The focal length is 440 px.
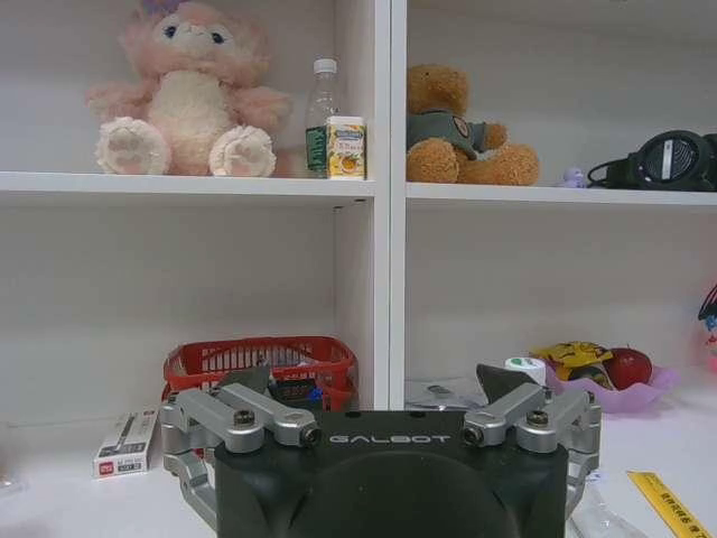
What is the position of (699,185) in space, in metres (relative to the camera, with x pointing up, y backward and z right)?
(0.131, -0.649, 0.519)

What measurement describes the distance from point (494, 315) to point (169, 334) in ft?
1.871

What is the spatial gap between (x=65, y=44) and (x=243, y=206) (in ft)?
1.127

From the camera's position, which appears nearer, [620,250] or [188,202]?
[188,202]

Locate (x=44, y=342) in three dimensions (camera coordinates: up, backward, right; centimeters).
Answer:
(-10.4, -64.7, -46.1)

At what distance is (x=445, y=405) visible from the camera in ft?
2.044

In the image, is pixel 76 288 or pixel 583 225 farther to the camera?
pixel 583 225

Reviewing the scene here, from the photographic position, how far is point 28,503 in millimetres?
464

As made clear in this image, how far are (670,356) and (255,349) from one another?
0.866m

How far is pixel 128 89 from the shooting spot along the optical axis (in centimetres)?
53.9

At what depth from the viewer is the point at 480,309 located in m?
0.812

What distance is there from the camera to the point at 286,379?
0.545 meters

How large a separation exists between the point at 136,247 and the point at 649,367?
2.853 ft

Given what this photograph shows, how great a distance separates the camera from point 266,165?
0.503 meters

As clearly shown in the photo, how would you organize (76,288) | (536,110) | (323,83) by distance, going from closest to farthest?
(323,83) → (76,288) → (536,110)

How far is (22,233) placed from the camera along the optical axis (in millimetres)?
628

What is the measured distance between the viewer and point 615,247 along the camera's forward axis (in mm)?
869

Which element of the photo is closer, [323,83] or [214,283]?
[323,83]

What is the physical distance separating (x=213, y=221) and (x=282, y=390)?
1.007 feet

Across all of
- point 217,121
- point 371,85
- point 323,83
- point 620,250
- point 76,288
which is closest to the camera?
point 371,85

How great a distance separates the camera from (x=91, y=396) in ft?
2.196

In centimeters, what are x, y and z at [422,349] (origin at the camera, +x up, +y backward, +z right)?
(-13.9, -79.5, 12.7)

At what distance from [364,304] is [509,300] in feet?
1.257
